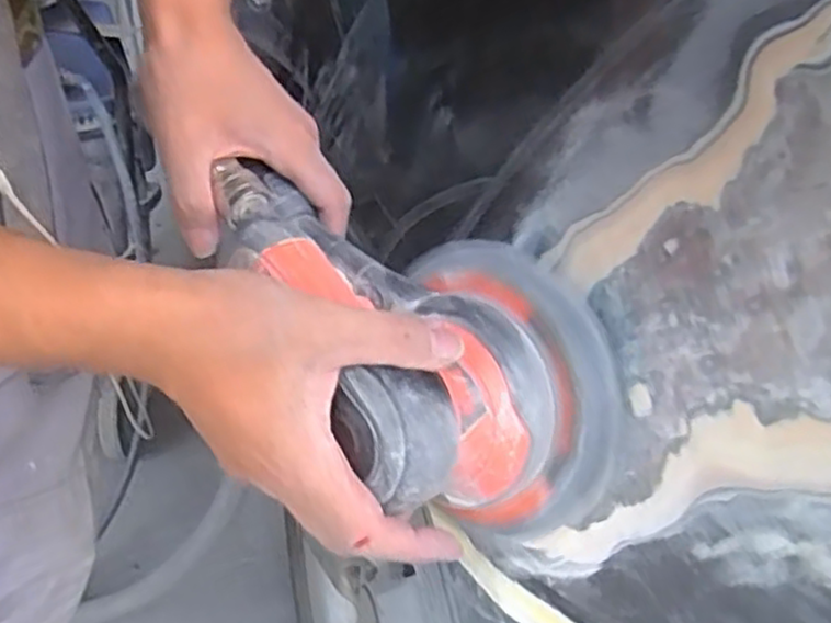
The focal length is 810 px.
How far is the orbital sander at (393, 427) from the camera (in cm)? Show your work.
Endpoints: (218, 265), (619, 399)
True size ≈ 20.5 cm
Size in pixels = √((619 - 218)² + (399 - 265)²) = 423 px
Distance = focal length · true size / size in pixels = 810 · 20.5 / 423 = 39.3 cm
